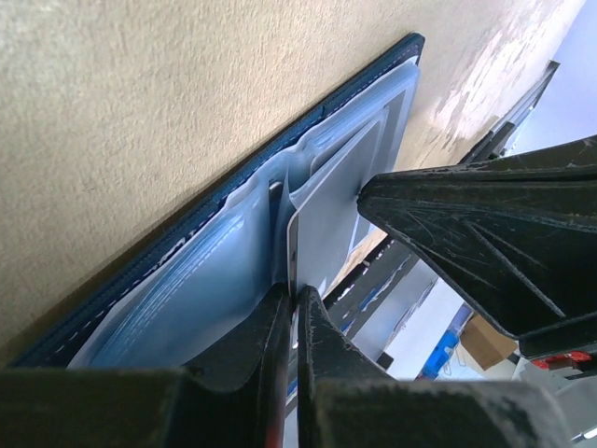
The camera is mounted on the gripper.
Is the surface at (x=517, y=330) in front of the surface at (x=213, y=229), as seen from the camera? Reply YES or NO.
NO
Where along the depth axis is the surface at (x=218, y=267), counting from the camera (millimeters)?
102 millimeters
I need to know: is the surface at (x=213, y=84) nearer the camera than the surface at (x=337, y=85) is? Reply YES or NO.
YES
So is the surface at (x=465, y=287) further from the camera than 300 millimeters, would you say? Reply YES or NO.
NO
need distance the surface at (x=517, y=330) to the surface at (x=218, y=267)
Report lengths in millimeters.
115 millimeters
How long would a straight line from the surface at (x=24, y=410) to the surface at (x=337, y=85) be (millimeters)?
109 millimeters
How far is the surface at (x=24, y=410) from where the picture was taken (millimeters)?
32 millimeters
